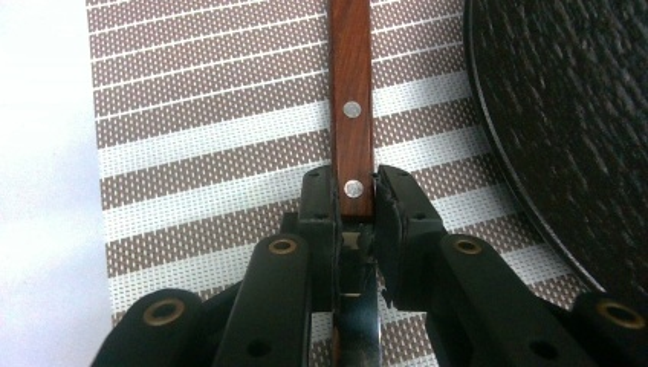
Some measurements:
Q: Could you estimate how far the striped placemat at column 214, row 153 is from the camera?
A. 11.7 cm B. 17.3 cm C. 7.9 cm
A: A
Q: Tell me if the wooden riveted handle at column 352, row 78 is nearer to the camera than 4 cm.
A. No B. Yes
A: A
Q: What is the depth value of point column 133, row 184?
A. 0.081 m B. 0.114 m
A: B
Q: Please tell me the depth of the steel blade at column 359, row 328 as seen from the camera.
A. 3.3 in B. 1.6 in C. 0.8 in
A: A
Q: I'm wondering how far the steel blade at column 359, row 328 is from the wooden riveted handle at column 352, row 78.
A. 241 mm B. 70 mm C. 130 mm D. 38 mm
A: B
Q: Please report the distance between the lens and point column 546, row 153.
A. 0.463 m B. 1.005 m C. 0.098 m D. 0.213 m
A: C
